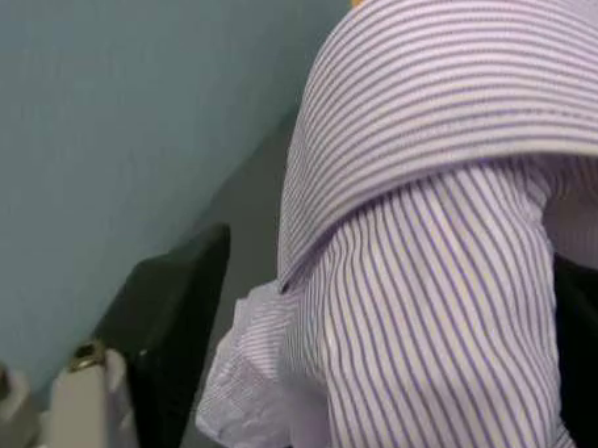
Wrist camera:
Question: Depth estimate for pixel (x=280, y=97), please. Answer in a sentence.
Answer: Pixel (x=280, y=97) sits 0.795 m from the camera.

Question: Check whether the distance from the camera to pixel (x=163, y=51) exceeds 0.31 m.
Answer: Yes

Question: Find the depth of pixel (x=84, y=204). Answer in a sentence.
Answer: Looking through the camera, pixel (x=84, y=204) is about 0.564 m away.

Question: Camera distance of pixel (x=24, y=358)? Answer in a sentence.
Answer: Seen from the camera, pixel (x=24, y=358) lies at a depth of 0.552 m.

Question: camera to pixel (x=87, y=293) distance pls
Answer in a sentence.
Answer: Judging by eye, pixel (x=87, y=293) is 0.597 m from the camera.

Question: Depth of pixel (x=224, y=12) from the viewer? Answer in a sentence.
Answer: The estimated depth of pixel (x=224, y=12) from the camera is 0.655 m.

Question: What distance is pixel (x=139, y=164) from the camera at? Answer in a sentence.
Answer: The camera is separated from pixel (x=139, y=164) by 0.611 m.

